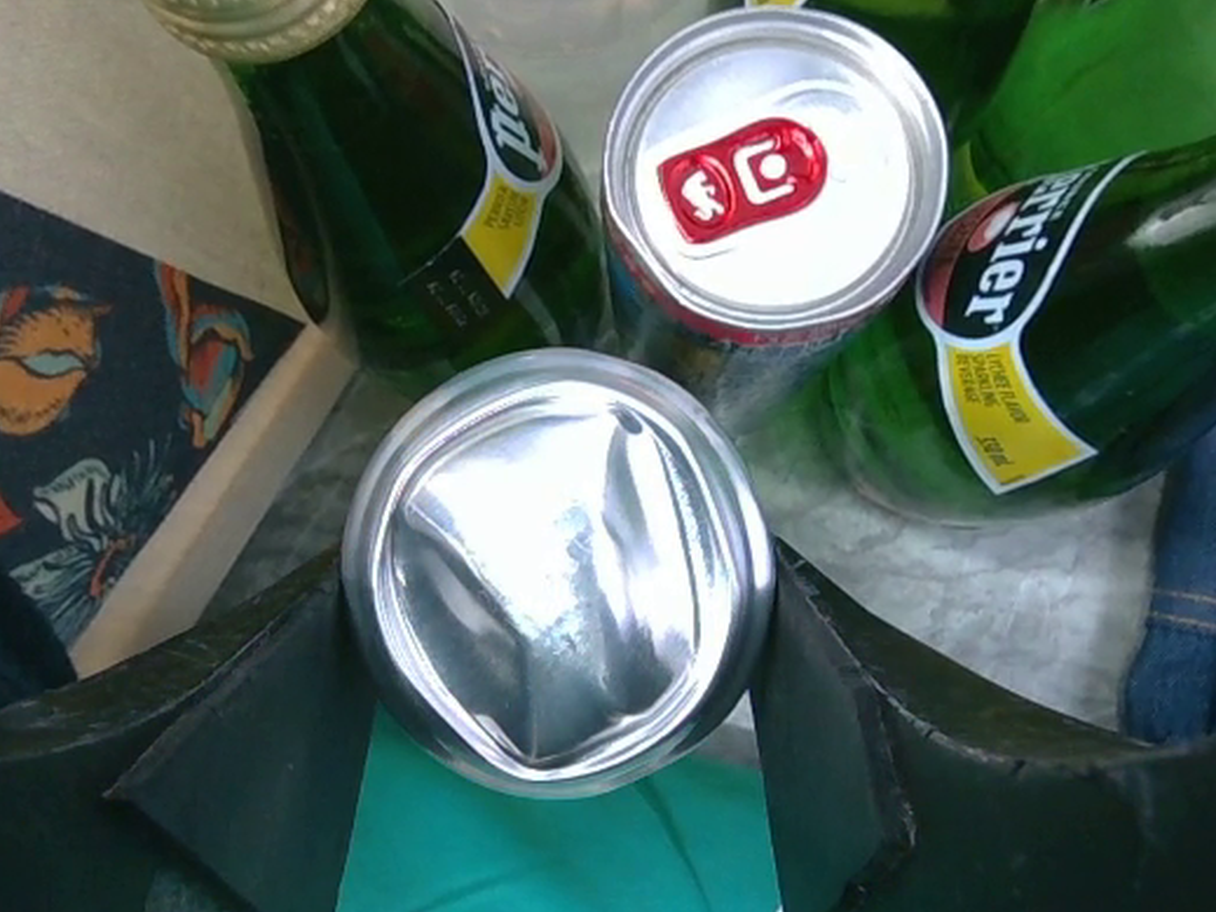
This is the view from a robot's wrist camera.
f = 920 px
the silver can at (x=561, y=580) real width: 0.052 m
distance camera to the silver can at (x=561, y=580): 0.113 m
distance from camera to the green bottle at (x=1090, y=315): 0.131 m
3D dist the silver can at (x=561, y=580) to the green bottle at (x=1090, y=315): 0.085 m
